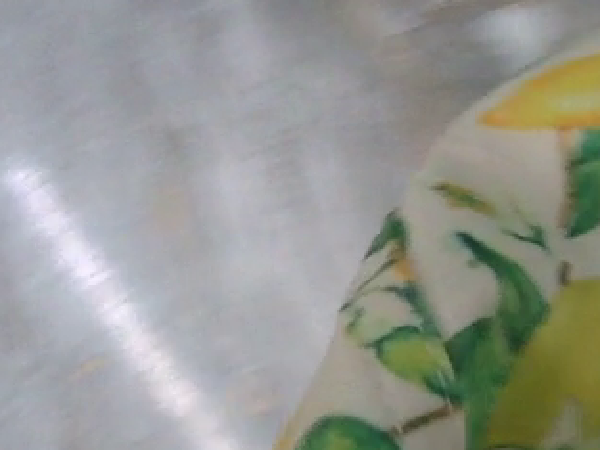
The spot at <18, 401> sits 0.241 m from the camera.
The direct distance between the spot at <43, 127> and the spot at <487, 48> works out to 0.132 m.
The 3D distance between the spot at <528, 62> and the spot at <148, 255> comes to 0.122 m.
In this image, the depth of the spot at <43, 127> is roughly 0.235 m.
